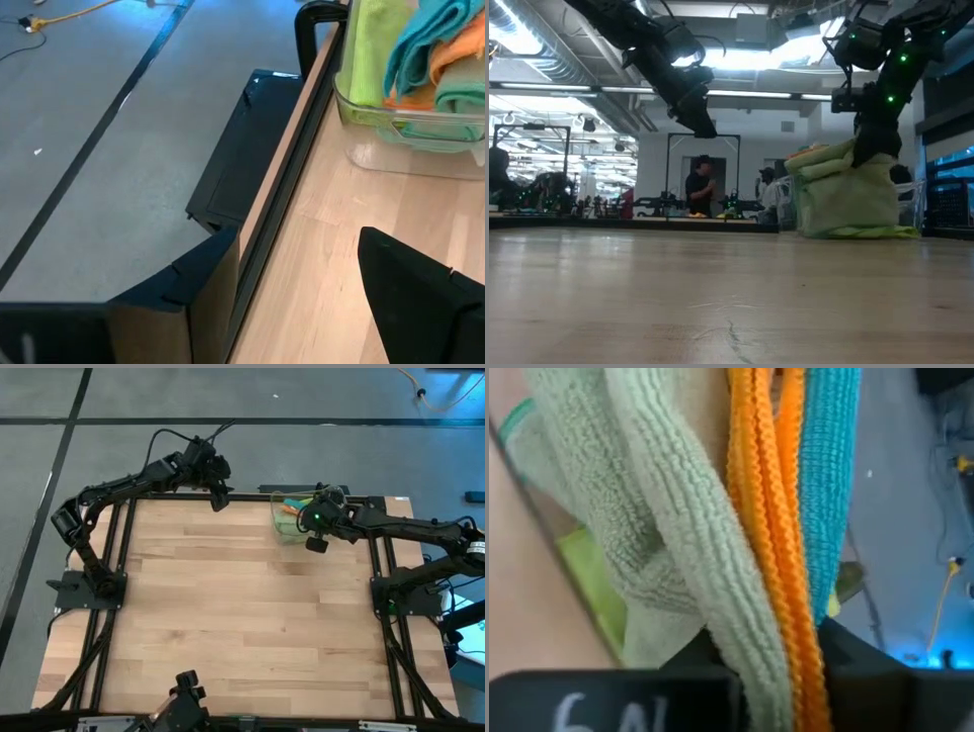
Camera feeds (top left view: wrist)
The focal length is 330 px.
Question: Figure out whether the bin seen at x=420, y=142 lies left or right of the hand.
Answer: Right

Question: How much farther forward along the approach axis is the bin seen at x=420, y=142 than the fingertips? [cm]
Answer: 19.6cm

